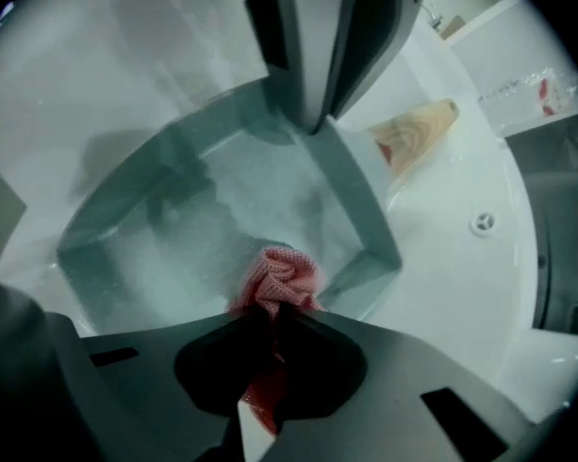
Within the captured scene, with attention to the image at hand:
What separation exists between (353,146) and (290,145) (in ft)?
0.154

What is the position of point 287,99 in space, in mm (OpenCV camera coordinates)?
(0, -68, 64)

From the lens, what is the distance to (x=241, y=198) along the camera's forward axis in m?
0.101

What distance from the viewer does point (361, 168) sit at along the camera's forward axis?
8.4 cm

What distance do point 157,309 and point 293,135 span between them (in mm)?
176

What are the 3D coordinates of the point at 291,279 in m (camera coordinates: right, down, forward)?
(0.002, 0.036, 0.108)

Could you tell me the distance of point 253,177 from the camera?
102mm

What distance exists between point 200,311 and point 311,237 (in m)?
0.104

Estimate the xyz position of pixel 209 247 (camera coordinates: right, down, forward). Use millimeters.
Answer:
(-56, 12, 98)

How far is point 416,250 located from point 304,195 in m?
0.114

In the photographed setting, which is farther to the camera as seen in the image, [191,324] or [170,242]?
[170,242]

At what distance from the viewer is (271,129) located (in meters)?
0.102

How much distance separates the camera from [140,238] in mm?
84

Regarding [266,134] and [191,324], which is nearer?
[191,324]

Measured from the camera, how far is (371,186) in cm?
8.6

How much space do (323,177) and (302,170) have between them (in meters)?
0.017

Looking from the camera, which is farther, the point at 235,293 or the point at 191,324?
the point at 235,293

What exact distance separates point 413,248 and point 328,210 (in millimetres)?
91

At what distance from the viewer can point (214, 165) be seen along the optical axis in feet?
0.313

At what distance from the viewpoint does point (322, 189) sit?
113 millimetres

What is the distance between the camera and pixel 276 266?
106mm
